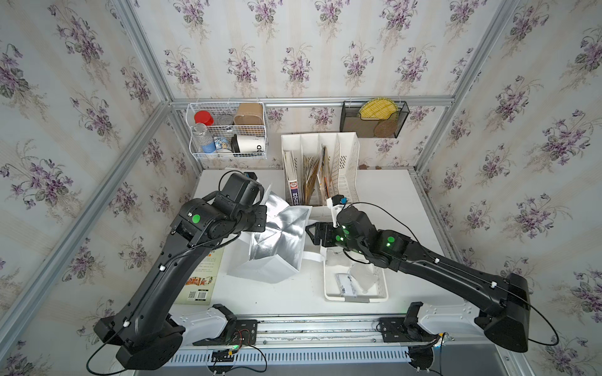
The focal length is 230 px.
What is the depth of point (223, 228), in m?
0.407
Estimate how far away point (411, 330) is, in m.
0.652
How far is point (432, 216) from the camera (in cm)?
106.5
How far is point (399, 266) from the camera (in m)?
0.500
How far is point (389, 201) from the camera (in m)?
1.088
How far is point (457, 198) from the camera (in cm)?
100.6
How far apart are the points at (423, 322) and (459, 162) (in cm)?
70.5
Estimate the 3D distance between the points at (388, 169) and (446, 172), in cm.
27.6
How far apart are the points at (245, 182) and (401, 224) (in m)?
0.417
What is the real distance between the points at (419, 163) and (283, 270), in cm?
97.1
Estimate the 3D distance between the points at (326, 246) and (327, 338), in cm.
34.5
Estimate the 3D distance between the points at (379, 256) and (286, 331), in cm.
46.9
